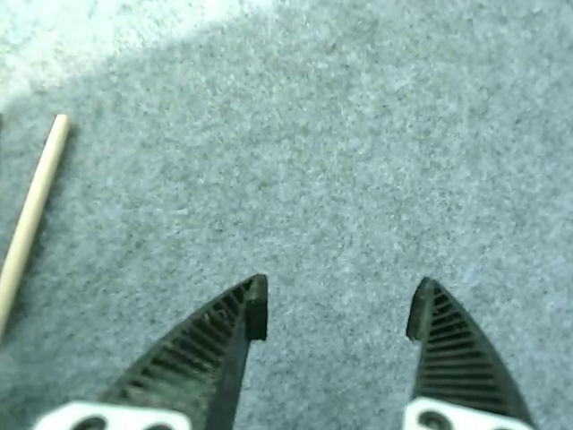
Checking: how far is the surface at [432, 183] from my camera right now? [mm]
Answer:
about 175 mm
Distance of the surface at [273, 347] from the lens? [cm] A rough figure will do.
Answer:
about 15 cm
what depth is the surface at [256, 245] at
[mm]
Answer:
about 155 mm
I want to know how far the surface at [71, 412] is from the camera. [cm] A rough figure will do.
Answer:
about 7 cm
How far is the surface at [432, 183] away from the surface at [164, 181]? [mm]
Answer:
about 112 mm
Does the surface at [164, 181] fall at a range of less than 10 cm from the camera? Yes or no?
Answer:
no
